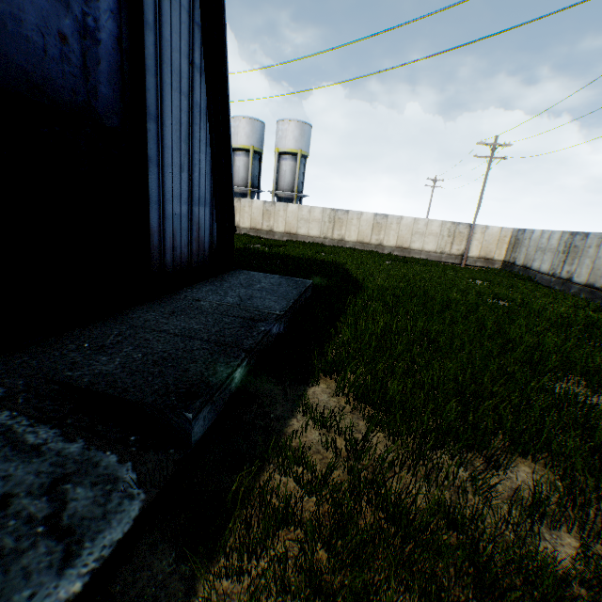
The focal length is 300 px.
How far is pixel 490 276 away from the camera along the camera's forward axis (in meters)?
20.8

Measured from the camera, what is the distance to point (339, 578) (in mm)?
2688

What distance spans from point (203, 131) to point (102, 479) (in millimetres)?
8899

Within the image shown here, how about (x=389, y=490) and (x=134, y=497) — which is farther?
(x=389, y=490)

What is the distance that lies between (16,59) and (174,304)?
4.60m

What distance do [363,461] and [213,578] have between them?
2.18m

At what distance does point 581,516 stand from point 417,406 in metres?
2.14

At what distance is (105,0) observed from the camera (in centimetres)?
524

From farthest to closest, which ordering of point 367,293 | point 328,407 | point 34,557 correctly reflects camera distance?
point 367,293 → point 328,407 → point 34,557

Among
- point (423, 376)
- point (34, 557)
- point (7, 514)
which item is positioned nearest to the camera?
point (34, 557)

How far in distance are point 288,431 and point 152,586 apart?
223cm

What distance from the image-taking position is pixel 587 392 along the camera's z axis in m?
6.59

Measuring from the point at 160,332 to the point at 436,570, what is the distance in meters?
5.09

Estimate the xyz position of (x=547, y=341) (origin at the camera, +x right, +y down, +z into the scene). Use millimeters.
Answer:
(6902, 1144, 8414)

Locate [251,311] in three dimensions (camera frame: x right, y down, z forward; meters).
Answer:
(-1.18, 0.26, 7.19)

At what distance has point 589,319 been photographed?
11.4 m

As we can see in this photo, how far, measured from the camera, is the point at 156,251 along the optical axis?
7.63m

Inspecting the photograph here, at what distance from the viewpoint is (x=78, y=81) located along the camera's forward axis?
5.01 metres

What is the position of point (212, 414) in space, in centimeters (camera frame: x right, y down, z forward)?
(-121, 155, 411)

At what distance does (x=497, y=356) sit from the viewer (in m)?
7.36

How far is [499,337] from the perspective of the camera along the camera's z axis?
897 cm

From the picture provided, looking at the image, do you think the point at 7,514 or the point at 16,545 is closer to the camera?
the point at 16,545
